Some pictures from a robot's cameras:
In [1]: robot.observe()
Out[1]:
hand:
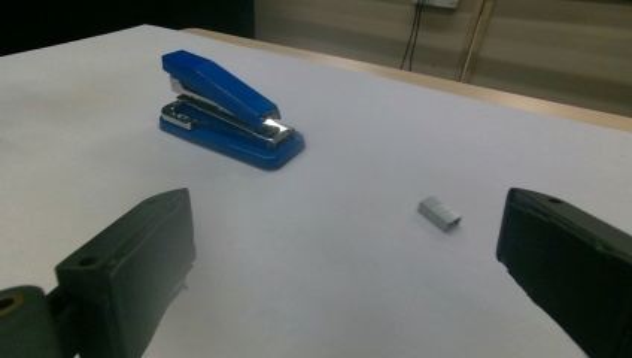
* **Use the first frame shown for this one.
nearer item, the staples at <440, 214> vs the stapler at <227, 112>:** The staples
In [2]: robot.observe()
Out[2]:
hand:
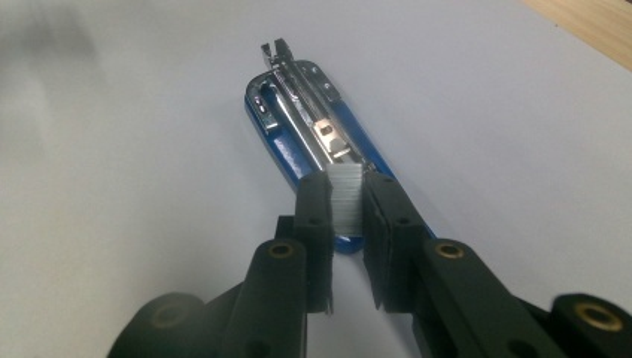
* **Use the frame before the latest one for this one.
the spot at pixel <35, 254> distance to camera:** 17.9 cm
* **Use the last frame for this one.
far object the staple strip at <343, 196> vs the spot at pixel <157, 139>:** The spot at pixel <157, 139>
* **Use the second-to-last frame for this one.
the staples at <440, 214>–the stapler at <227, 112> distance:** 17.6 cm
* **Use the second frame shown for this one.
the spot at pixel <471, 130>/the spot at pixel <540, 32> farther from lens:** The spot at pixel <540, 32>
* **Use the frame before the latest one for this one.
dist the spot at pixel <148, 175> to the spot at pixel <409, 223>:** 18.7 cm
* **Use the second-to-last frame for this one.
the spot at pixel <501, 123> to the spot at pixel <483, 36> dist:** 117.7 cm
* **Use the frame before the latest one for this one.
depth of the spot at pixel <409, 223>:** 20.4 cm
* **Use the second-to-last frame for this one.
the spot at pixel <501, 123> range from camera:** 31.4 cm
